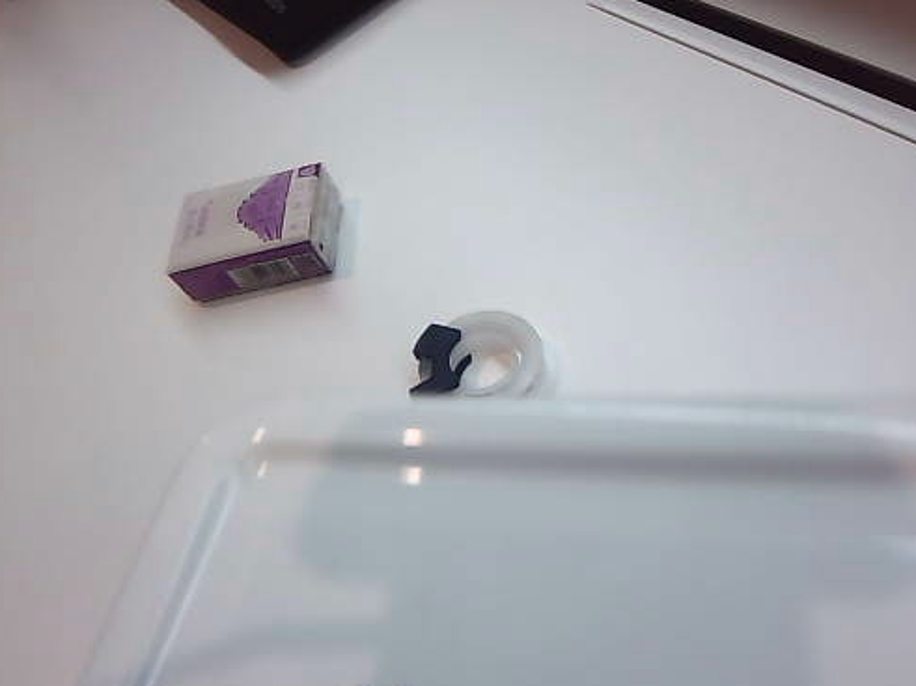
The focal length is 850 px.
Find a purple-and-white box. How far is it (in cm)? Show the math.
Pixel: (267, 232)
Edge pixels: (171, 253), (340, 214)
Span in pixels = sqrt((340 - 171)^2 + (253 - 214)^2) = 173 px
True span: about 8.2 cm
Depth = focal length * true span / span in pixels = 850 * 8.2 / 173 = 40.3 cm
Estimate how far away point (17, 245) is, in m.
0.51
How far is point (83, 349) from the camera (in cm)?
42.9
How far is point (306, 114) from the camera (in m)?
0.49
